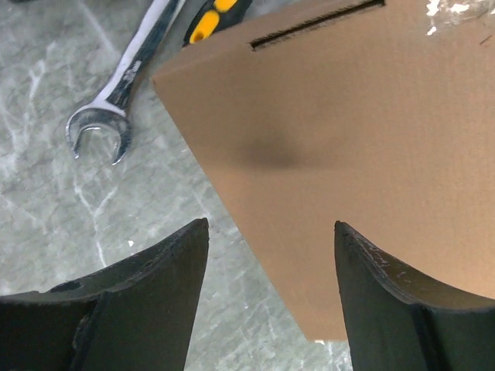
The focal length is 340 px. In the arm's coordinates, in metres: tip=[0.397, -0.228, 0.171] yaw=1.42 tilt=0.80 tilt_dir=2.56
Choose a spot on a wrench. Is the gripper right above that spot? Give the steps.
Wrench: at (101, 114)
Spot straight below the gripper: (207, 179)
Gap right in the image ≈ -0.076 m
Gap up in the image ≈ 0.053 m
Image right, in the arm's axes = (cos(yaw), sin(yaw)) = (cos(1.42), sin(1.42)) = (0.150, 0.989)
Image up, in the arm's axes = (-sin(yaw), cos(yaw)) = (-0.989, 0.150)
Move = gap right × image right + gap up × image up = -0.076 × (0.150, 0.989) + 0.053 × (-0.989, 0.150) = (-0.064, -0.067) m
New position = tip + move = (0.397, -0.228) + (-0.064, -0.067) = (0.333, -0.295) m
Length of the move = √((-0.064)² + (-0.067)²) = 0.093 m
Lined up (within 0.02 m)? 0.093 ≥ 0.02, so no
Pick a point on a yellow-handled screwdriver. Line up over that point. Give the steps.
Yellow-handled screwdriver: at (220, 15)
Spot straight below the gripper: (207, 179)
Gap right in the image ≈ 0.011 m
Gap up in the image ≈ 0.128 m
Image right, in the arm's axes = (cos(yaw), sin(yaw)) = (cos(1.42), sin(1.42)) = (0.150, 0.989)
Image up, in the arm's axes = (-sin(yaw), cos(yaw)) = (-0.989, 0.150)
Move = gap right × image right + gap up × image up = 0.011 × (0.150, 0.989) + 0.128 × (-0.989, 0.150) = (-0.125, 0.030) m
New position = tip + move = (0.397, -0.228) + (-0.125, 0.030) = (0.272, -0.198) m
Length of the move = √((-0.125)² + 0.030²) = 0.129 m
Already lined up (within 0.02 m)? 0.129 ≥ 0.02, so no
